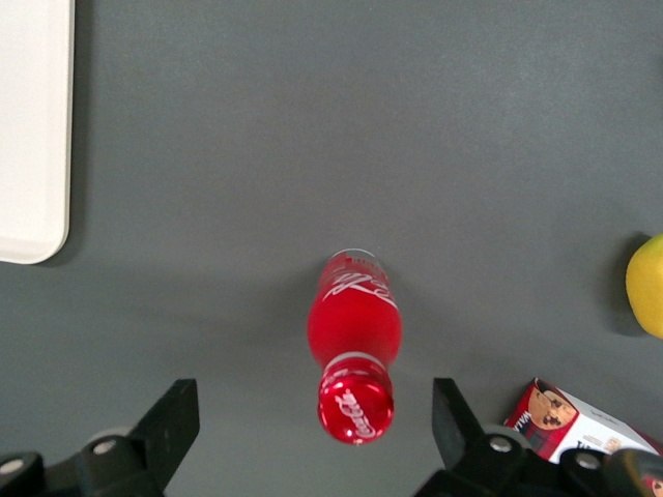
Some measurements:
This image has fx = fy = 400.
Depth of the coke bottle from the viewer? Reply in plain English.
The range from the camera to the coke bottle is 0.187 metres.

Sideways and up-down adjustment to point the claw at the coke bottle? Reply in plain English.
Getting the TCP in line with the coke bottle takes 0.019 metres to the right and 0.010 metres up.

